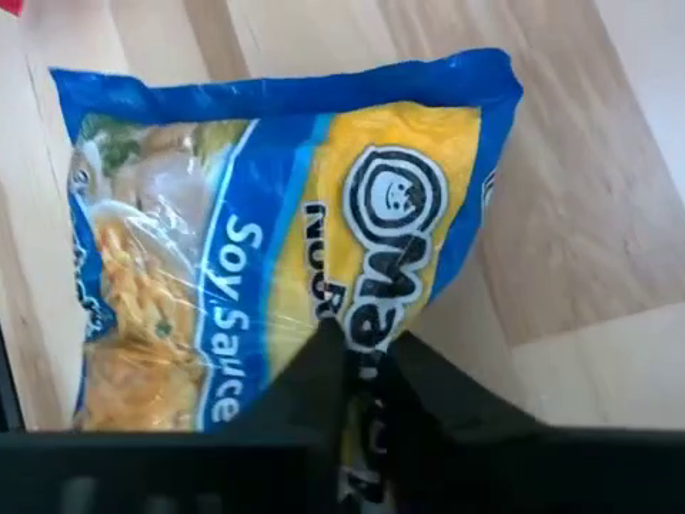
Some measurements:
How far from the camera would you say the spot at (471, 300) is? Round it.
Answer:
0.12m.
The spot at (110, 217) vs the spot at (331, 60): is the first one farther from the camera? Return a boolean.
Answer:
False
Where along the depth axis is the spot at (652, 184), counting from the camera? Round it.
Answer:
0.11m.
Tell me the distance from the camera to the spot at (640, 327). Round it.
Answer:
0.11m.
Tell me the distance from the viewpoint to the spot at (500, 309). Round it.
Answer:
0.12m.
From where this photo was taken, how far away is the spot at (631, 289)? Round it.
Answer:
0.11m.
